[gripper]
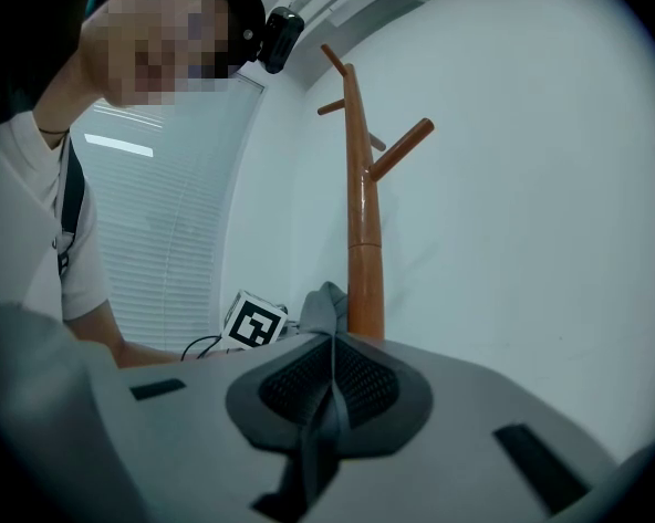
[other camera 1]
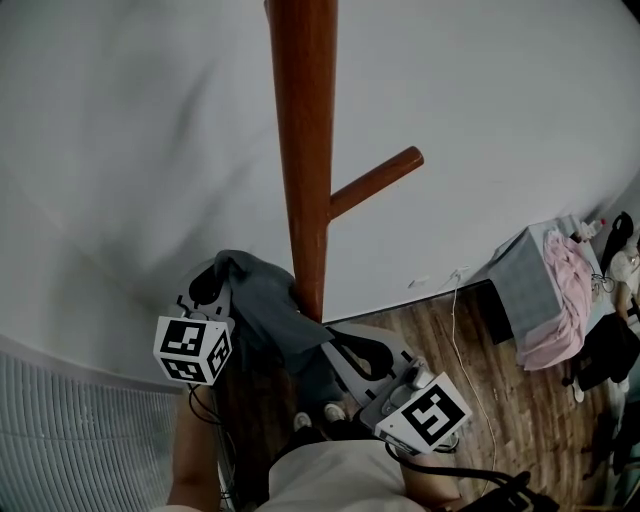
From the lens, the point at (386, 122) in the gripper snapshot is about 442 millimeters away.
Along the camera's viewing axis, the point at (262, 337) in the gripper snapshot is 201 millimeters out.
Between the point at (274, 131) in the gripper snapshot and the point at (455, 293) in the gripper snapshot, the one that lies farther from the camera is the point at (274, 131) in the gripper snapshot.
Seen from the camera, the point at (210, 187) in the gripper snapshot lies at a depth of 548 millimeters.
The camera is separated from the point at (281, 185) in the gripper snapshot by 742 millimeters.
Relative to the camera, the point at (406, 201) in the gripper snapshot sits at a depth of 373 millimeters.
